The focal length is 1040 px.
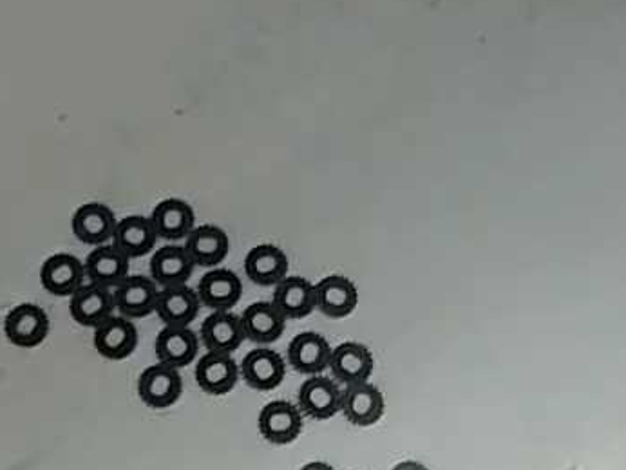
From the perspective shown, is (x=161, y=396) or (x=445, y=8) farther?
(x=445, y=8)

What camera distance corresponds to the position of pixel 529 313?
0.866 feet

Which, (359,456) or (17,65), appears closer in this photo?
(359,456)

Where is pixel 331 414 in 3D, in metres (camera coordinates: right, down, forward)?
(0.005, 0.044, 0.250)

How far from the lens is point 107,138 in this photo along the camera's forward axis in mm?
268

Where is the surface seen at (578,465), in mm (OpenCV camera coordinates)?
(64, 56, 249)

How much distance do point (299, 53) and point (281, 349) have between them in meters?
0.079

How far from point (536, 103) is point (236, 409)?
0.367 ft

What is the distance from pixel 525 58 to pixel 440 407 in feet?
0.312

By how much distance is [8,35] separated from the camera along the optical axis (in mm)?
279

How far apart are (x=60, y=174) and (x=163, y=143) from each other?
2.7cm

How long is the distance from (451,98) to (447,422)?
85 millimetres

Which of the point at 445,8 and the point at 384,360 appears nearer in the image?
the point at 384,360

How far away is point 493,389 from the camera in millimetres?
255

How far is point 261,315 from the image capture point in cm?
25.7

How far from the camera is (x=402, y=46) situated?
27.8 cm

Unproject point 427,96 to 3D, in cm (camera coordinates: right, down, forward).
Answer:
(3.0, -3.6, 27.6)

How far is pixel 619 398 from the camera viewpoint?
0.258m

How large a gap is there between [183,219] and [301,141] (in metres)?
0.036

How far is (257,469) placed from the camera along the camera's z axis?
0.808ft

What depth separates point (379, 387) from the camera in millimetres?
252
